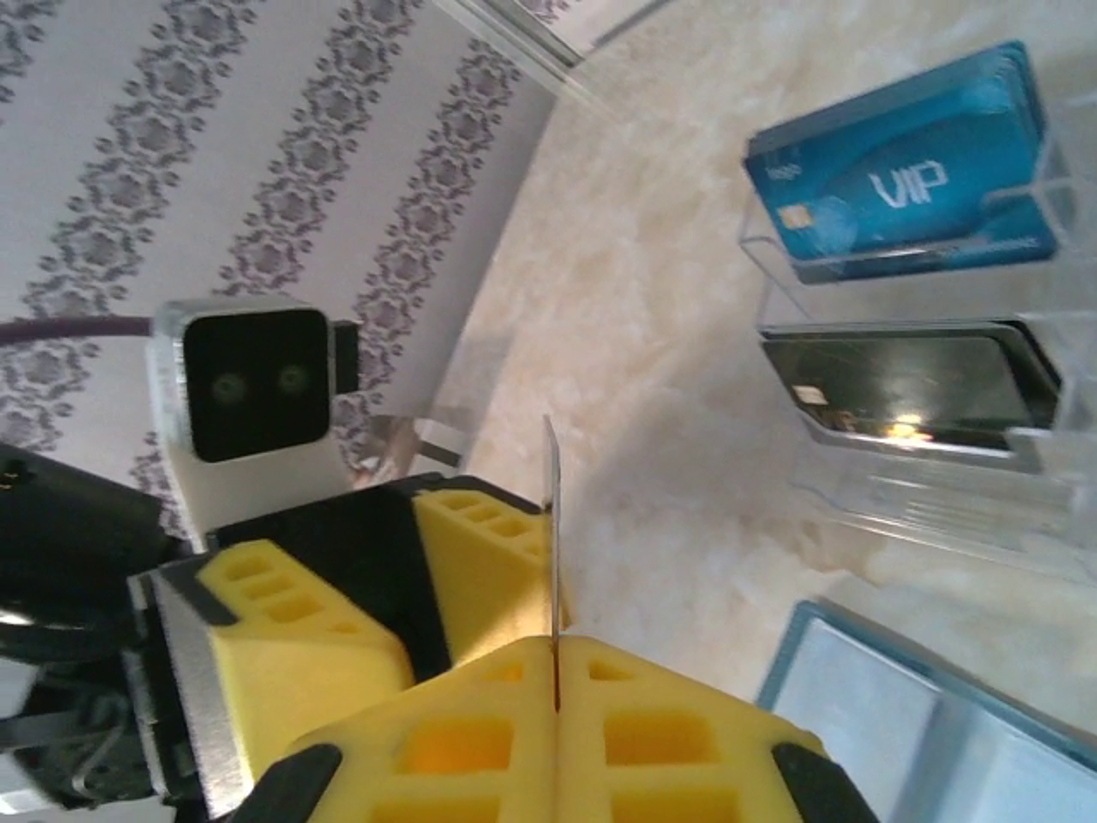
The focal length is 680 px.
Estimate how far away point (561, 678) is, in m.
0.077
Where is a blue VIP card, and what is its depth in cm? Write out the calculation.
Position in the image: (885, 184)
Edges: (782, 238), (1040, 145)
Apparent size = sqrt((1040 - 782)^2 + (238 - 145)^2) = 274 px
Physical size: about 8.5 cm
Depth = focal length * physical size / apparent size = 680 * 8.5 / 274 = 21.1 cm
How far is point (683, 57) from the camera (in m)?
0.549
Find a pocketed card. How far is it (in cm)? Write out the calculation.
Position in the image: (931, 384)
Edges: (785, 385), (1060, 385)
Apparent size = 1060 - 785 = 275 px
Physical size: about 9.0 cm
Depth = focal length * physical size / apparent size = 680 * 9.0 / 275 = 22.3 cm
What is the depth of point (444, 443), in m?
0.607
